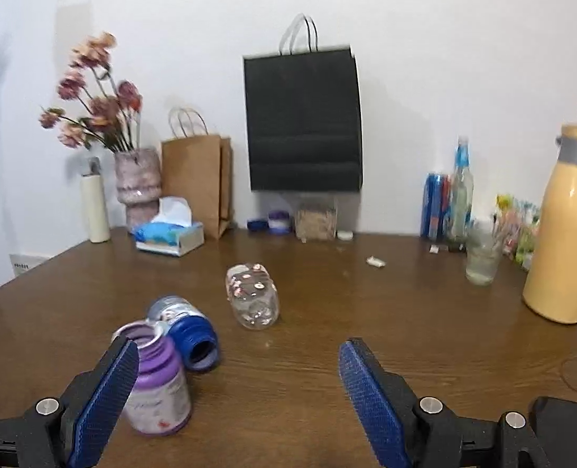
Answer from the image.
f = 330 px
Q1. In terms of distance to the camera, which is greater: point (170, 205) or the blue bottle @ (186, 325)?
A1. point (170, 205)

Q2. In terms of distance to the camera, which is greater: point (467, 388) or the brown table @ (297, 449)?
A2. point (467, 388)

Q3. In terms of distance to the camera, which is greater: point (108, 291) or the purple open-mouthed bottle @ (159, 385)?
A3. point (108, 291)

